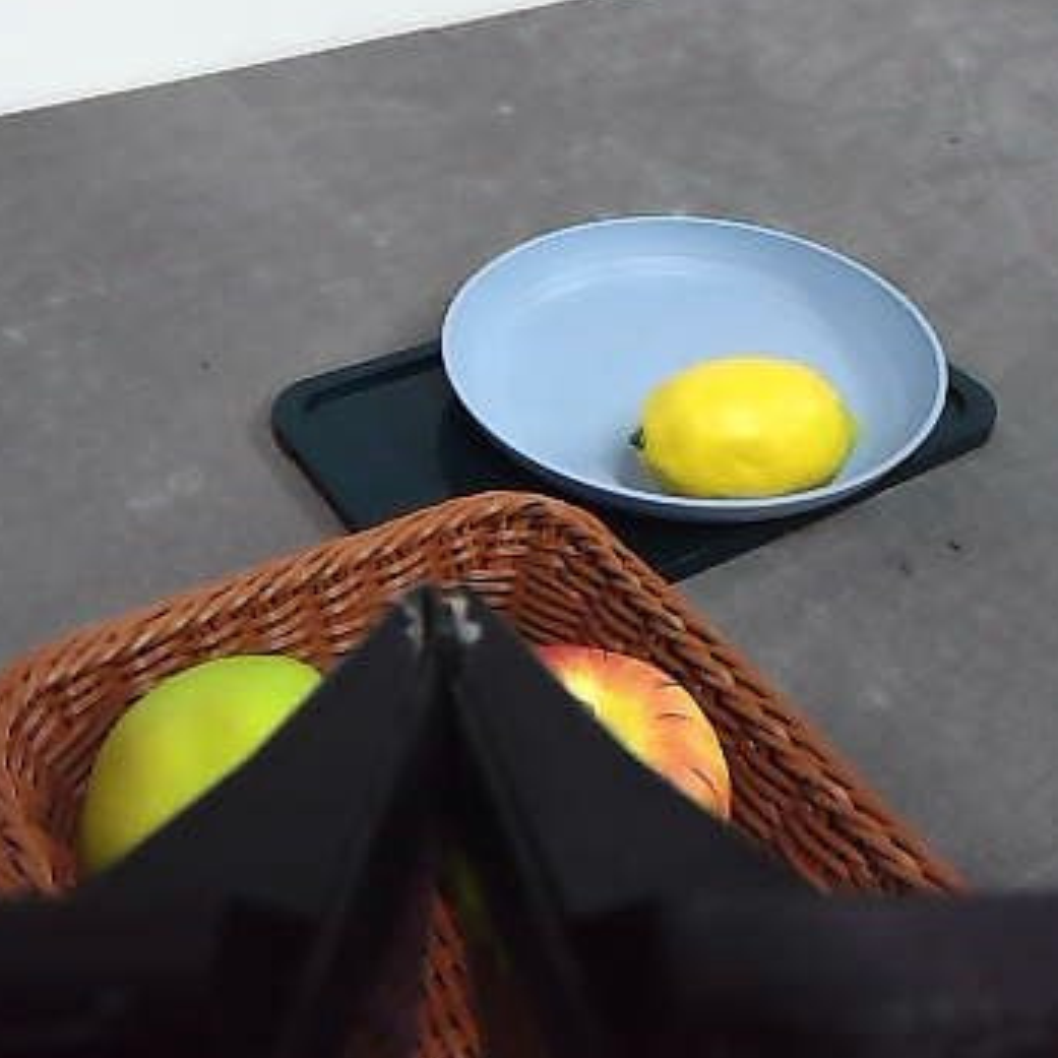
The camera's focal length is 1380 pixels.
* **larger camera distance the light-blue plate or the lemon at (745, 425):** the light-blue plate
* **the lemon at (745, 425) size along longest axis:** 77 millimetres
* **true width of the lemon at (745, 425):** 52 millimetres
